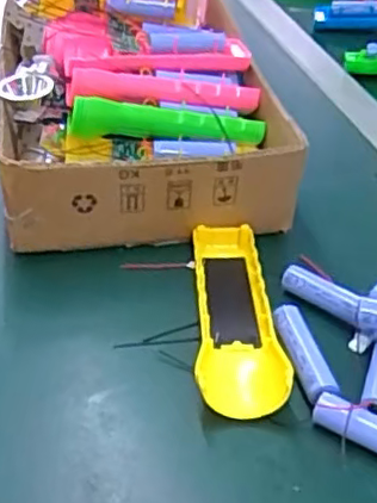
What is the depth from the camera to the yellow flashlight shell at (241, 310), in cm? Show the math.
Opposite edges: (243, 224), (244, 420)
Physical size across the line of sight ≈ 12.4 cm
Apparent size = √((244 − 243)² + (420 − 224)²) = 196 px
Focal length ≈ 710 px
Distance = focal length × physical size ÷ apparent size = 710 × 12.4 ÷ 196 = 44.9 cm
